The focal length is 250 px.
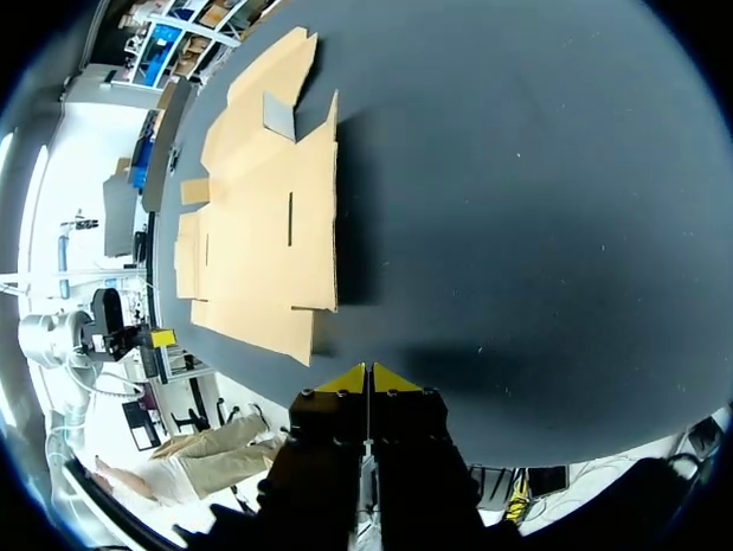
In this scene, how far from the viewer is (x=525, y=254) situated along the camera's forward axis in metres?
0.101

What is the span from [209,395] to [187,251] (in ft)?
10.401

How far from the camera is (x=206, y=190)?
29.5cm

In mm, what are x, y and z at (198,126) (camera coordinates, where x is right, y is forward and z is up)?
(-394, 405, 349)

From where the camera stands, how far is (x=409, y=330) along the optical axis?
13.6cm

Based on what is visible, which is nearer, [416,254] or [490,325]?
[490,325]

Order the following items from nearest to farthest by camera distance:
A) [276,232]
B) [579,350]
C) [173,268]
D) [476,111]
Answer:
[579,350] → [476,111] → [276,232] → [173,268]

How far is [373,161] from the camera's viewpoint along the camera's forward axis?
0.482ft

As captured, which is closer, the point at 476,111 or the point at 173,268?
the point at 476,111

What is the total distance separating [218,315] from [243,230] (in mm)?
118

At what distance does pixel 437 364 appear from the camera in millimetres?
126

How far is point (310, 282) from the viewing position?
0.176 m

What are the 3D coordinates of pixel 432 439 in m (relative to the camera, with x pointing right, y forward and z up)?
(0.019, 0.060, -0.048)

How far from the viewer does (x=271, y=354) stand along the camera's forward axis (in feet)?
0.690

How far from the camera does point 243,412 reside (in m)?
1.867

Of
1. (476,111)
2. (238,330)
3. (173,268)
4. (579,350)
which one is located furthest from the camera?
(173,268)

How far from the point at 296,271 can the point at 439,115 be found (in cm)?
14.8

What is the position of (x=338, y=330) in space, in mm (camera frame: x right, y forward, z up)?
(-19, 164, -36)

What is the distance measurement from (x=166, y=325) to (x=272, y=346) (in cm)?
58.2

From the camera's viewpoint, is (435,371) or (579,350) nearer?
(579,350)

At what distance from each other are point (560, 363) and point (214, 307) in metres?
0.347

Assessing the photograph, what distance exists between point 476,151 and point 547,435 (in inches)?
6.32

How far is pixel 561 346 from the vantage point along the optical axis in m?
0.089
